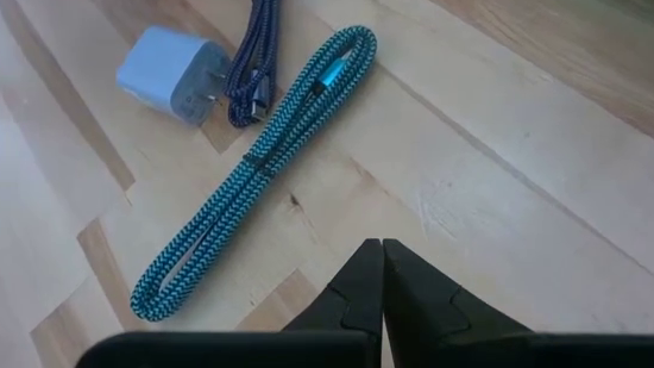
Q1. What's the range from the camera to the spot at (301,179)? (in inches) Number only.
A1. 7.0

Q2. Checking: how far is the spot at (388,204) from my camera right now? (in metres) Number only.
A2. 0.163

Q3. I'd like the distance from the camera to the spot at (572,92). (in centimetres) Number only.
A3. 15.7

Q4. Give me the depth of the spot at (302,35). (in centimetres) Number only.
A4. 20.9

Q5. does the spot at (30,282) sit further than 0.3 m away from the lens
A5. no

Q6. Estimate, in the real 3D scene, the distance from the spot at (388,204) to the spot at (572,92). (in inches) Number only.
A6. 3.6

